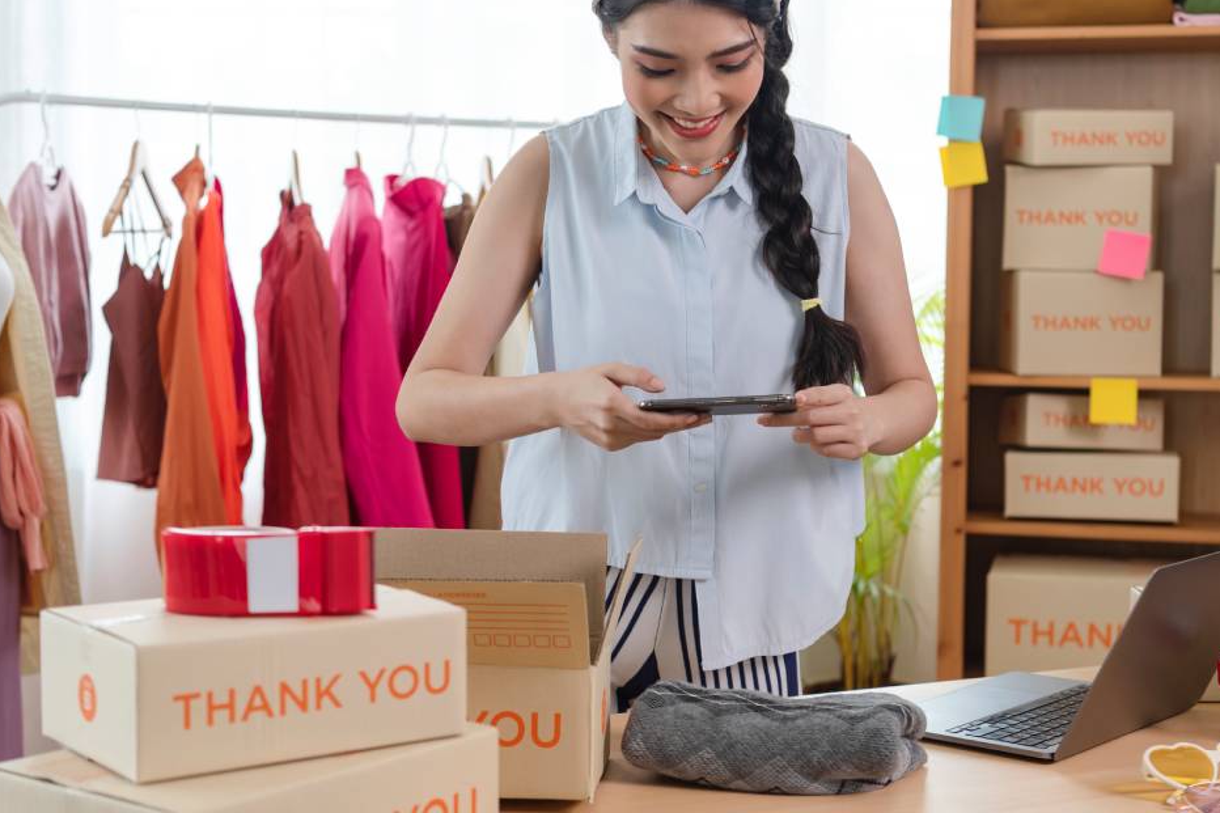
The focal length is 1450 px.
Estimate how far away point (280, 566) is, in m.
0.991
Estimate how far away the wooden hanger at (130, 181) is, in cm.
315.6
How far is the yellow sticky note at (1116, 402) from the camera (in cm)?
314.8
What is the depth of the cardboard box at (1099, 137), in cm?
314.5
